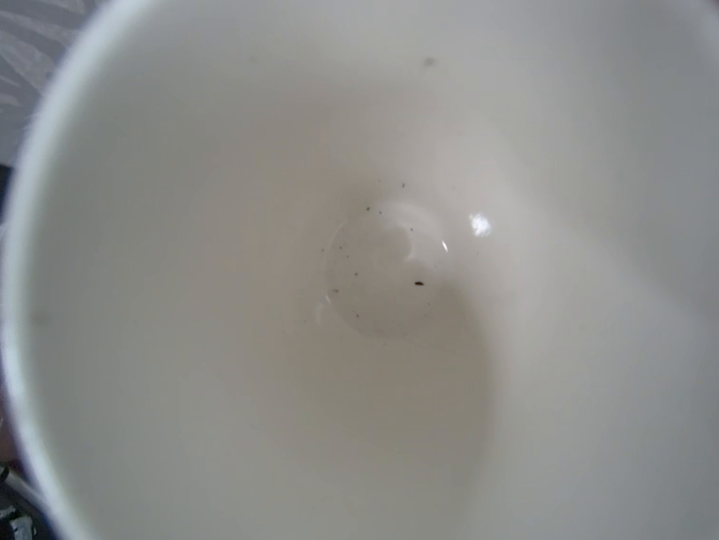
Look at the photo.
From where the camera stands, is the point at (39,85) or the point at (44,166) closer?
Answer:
The point at (44,166).
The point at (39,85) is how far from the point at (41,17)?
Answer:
Around 8.7 cm.
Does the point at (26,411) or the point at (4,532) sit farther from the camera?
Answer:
The point at (4,532).
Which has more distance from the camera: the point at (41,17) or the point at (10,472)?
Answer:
The point at (41,17).
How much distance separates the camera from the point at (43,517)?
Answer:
Around 32.3 cm.
